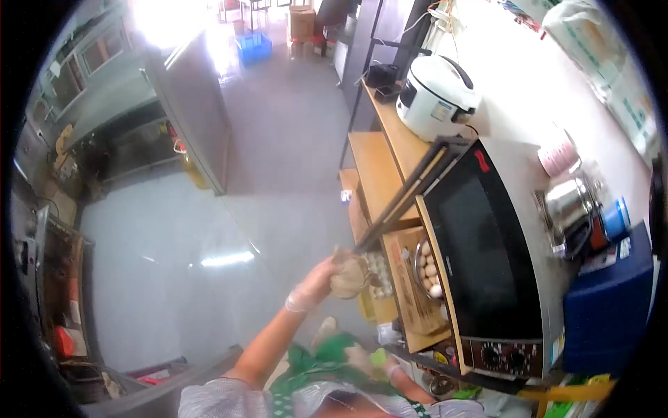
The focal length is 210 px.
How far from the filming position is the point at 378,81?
28.91 inches

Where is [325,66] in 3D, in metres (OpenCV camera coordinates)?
(-0.163, -1.624, 2.076)

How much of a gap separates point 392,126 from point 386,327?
970 mm

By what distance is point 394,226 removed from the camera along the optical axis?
2.611 feet

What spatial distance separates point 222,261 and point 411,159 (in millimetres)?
1230

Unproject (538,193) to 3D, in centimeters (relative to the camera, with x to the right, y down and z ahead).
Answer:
(39.6, -2.8, 28.7)

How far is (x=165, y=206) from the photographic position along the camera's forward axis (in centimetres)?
136.5

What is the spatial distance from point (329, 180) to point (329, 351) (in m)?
1.102

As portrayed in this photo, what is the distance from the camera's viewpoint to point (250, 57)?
6.887 feet

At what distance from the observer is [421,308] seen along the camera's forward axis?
2.271ft

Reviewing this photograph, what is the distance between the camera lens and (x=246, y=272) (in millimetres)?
1173

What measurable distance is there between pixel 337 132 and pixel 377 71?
3.490ft

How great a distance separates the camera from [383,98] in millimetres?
720

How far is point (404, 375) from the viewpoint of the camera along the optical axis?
17.65 inches

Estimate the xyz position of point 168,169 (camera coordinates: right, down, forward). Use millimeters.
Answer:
(-1663, -366, 1561)

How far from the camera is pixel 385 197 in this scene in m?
0.942
